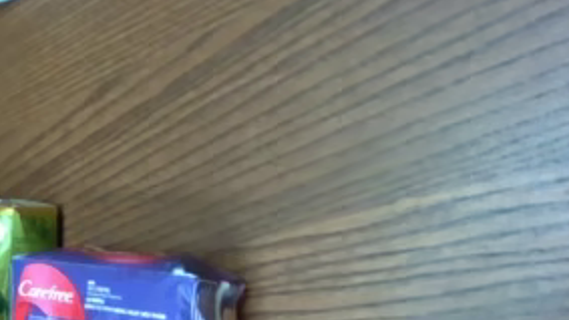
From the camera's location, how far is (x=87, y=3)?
1.354 ft

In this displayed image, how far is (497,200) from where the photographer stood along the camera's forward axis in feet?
0.99

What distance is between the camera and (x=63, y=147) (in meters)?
0.41

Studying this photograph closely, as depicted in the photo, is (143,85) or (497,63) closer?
(497,63)

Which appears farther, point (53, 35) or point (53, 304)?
point (53, 35)

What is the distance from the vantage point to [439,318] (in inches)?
11.95

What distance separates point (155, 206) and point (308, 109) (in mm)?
104

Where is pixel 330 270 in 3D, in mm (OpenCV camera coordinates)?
(21, 54, 326)

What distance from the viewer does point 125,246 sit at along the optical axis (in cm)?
37.9

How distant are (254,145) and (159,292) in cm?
9.7

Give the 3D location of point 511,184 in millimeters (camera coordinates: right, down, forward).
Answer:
(93, 11, 300)

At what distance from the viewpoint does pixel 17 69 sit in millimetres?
434

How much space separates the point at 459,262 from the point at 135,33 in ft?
0.73

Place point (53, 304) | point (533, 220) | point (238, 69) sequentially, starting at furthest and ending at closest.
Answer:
point (238, 69)
point (53, 304)
point (533, 220)

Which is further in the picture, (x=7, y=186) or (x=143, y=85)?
(x=7, y=186)

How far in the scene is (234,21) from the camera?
0.37 m

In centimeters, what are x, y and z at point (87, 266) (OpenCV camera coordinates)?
(-10.0, 5.4, 31.8)

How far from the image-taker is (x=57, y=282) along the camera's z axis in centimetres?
32.4

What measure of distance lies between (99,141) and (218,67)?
9.1 centimetres

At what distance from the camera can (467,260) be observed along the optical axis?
30.3 centimetres

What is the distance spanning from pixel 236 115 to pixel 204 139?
2.3cm

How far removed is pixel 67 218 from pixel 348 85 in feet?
0.64

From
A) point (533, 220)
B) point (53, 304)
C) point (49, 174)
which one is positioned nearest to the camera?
point (533, 220)
